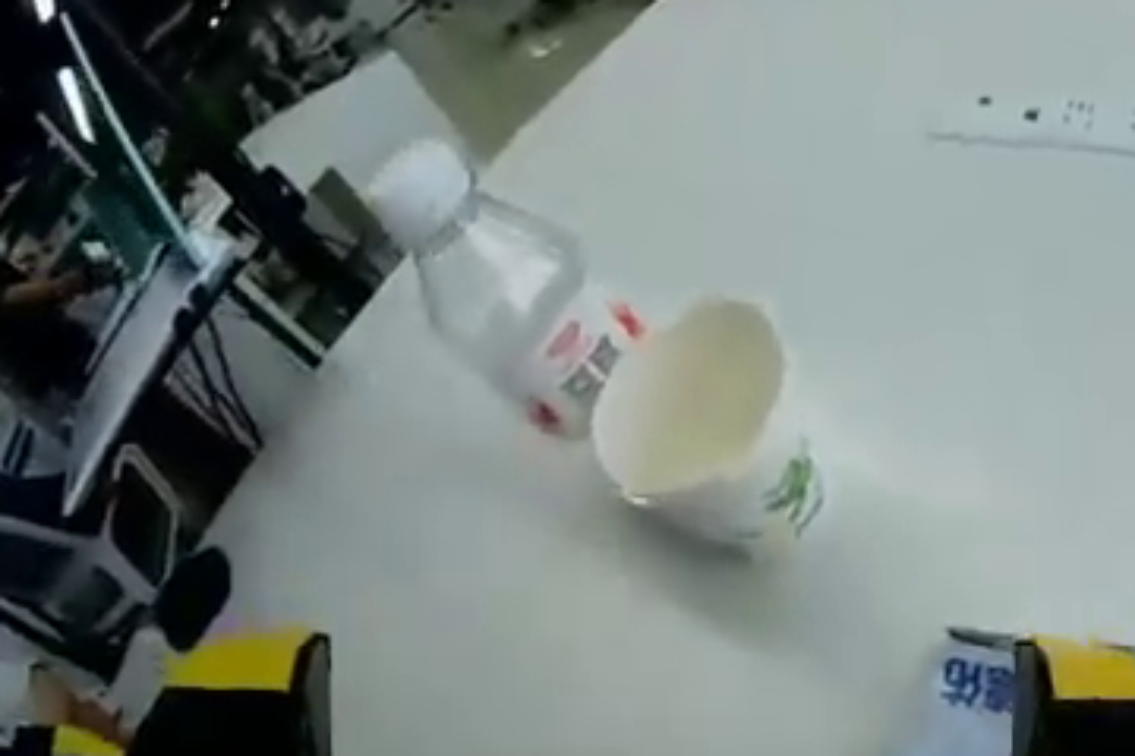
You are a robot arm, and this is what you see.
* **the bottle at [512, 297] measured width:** 5.4 cm
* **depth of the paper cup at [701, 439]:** 20.2 cm
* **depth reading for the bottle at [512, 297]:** 20.8 cm
